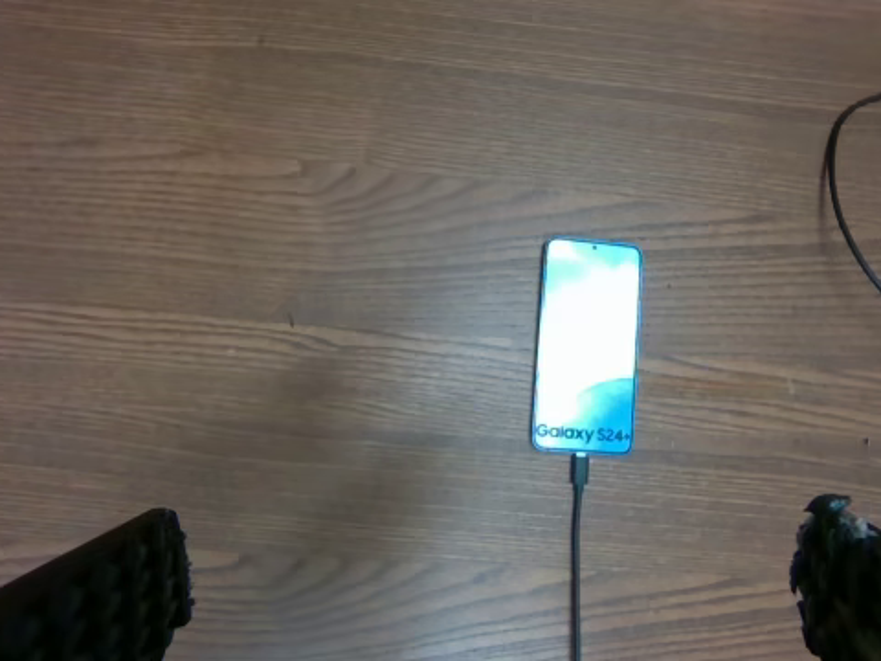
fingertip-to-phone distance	368 mm
